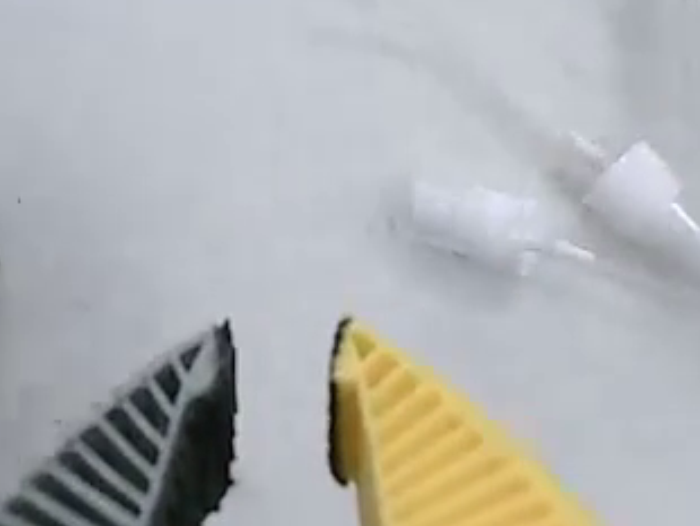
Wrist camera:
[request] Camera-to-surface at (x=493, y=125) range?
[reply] 12.8in
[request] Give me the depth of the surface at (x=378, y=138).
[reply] 13.3in
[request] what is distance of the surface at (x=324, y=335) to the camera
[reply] 13.1in
